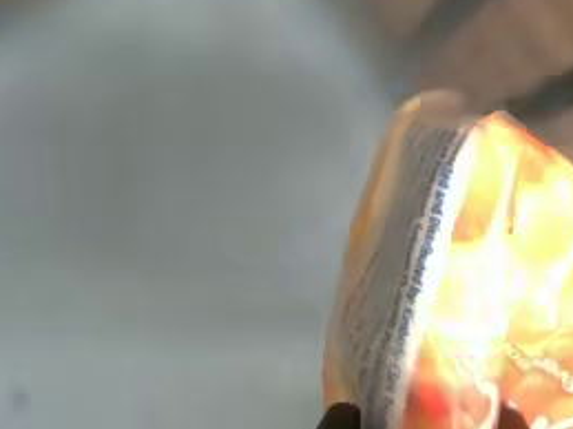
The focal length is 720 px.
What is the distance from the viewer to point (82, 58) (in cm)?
27.3

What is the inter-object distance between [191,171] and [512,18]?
0.155 metres

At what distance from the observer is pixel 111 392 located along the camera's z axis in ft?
0.907

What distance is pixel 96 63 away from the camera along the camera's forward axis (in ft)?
0.895

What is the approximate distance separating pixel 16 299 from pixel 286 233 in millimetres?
96

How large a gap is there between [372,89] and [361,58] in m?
0.013

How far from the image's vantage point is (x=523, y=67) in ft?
1.006

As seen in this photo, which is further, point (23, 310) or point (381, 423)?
point (23, 310)

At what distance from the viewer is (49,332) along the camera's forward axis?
0.276 m

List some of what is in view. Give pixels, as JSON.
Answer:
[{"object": "orange packet", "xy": [532, 312]}]

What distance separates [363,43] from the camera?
276 millimetres

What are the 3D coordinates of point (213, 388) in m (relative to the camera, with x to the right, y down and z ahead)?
(-0.025, 0.064, 0.276)

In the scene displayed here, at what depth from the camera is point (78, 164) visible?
0.274 meters

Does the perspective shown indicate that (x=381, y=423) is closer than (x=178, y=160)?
Yes

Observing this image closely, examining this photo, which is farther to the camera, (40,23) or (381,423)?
(40,23)

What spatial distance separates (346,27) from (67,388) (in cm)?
16.6

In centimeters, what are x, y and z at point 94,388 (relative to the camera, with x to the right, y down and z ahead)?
(-6.7, 6.2, 27.6)

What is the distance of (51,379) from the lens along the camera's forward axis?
27.6 centimetres
